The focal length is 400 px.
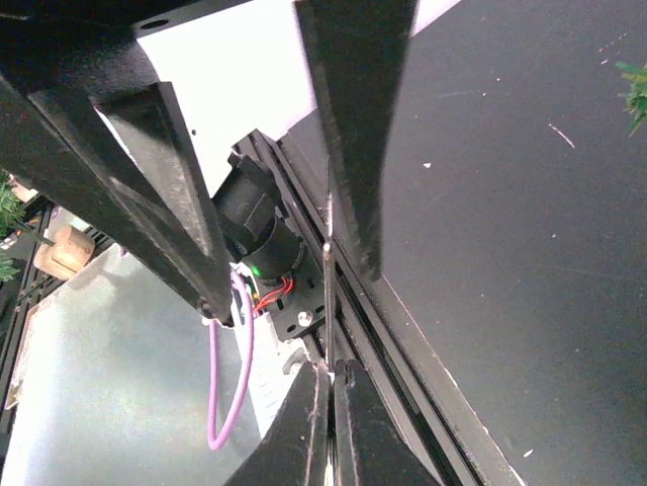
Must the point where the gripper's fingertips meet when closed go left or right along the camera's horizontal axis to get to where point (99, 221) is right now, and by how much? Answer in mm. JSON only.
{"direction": "left", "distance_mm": 47}

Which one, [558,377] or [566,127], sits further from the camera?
[566,127]

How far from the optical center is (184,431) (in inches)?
15.85

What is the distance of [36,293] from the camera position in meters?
0.763

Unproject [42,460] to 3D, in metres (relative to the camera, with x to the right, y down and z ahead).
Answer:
(-0.344, 0.269, 0.487)

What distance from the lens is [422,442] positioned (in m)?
0.286

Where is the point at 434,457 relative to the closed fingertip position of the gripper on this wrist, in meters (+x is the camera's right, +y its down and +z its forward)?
(0.079, 0.119, 0.185)

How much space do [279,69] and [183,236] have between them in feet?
1.981

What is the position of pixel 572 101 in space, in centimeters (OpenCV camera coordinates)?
(25.4, -14.3, 39.2)

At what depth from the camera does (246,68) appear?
613mm

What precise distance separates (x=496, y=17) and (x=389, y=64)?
0.586 metres

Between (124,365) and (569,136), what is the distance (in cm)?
57.1

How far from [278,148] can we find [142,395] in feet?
1.295

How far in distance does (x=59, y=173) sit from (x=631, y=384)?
32.2cm

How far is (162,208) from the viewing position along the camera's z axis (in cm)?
8.8

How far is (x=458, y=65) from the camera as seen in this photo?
0.511m

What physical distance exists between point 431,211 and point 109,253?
0.571 metres

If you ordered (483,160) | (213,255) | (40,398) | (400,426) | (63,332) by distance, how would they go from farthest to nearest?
(63,332) > (40,398) > (483,160) > (400,426) > (213,255)

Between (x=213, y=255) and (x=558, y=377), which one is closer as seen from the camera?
(x=213, y=255)

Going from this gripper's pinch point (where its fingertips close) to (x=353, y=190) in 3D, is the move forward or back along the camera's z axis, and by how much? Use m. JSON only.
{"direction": "back", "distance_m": 0.017}

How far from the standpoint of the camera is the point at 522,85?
1.434 feet

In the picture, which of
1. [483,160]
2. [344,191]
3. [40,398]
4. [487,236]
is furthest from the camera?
[40,398]

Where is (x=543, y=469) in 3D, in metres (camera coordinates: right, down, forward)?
(0.143, 0.143, 0.249)

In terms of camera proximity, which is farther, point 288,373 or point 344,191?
point 288,373

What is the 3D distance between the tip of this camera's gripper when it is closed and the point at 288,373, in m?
0.296

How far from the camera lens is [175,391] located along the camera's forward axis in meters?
0.440

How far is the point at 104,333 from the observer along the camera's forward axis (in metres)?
0.571
